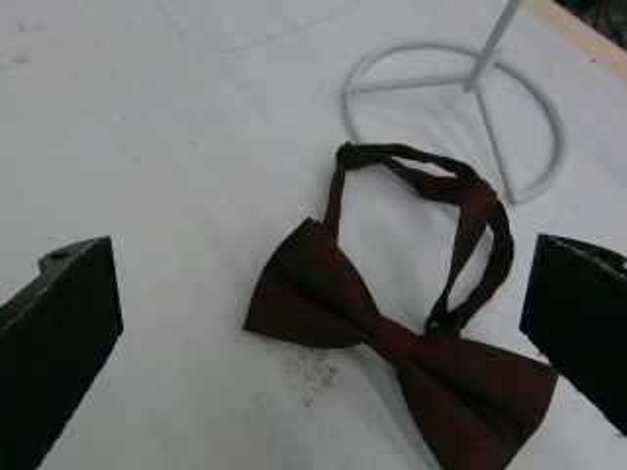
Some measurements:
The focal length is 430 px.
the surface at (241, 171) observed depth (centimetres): 23.2
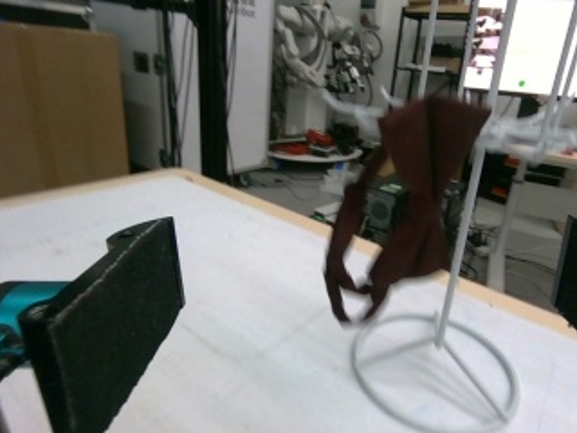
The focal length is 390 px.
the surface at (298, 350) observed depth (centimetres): 34.1
